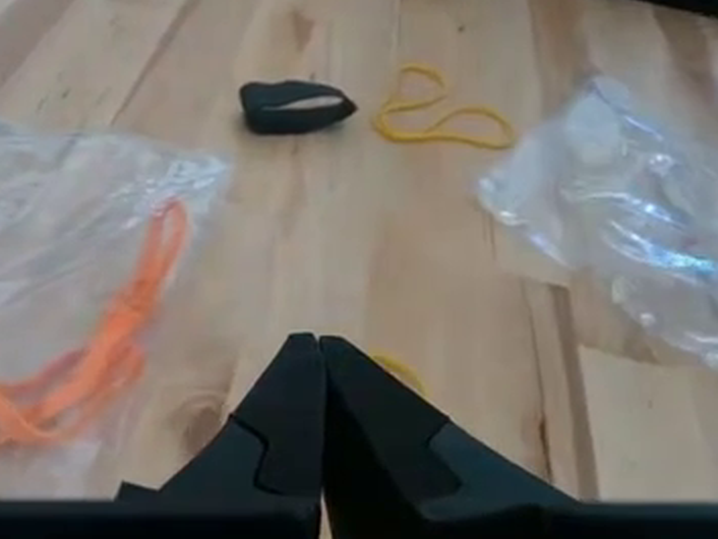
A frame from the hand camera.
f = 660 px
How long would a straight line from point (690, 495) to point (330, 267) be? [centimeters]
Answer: around 15 cm
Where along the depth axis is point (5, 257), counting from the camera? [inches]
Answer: around 9 in
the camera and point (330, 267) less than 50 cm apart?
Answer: yes
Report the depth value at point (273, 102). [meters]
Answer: around 0.31 m
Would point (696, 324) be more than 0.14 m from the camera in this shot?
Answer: yes
